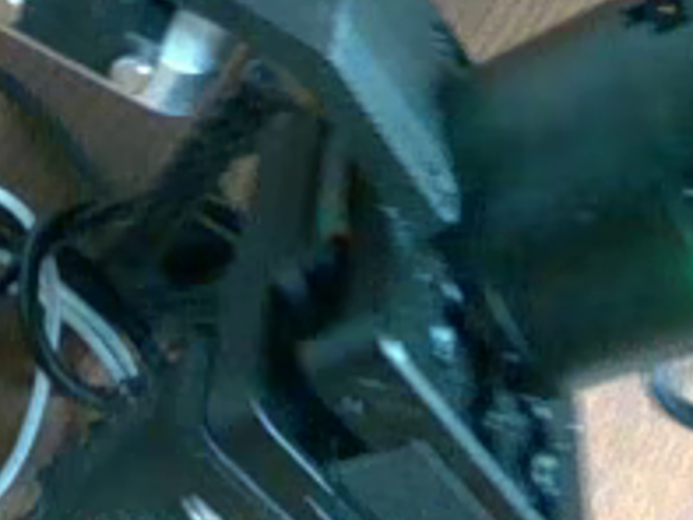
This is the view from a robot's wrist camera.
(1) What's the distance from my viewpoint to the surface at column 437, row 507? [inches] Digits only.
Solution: 6.5
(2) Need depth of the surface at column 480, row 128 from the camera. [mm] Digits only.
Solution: 179
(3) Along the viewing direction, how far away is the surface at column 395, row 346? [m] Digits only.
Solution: 0.150
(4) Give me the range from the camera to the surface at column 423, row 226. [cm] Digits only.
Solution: 17.1
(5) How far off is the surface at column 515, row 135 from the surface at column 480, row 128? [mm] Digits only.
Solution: 7
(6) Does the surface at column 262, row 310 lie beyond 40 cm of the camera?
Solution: no
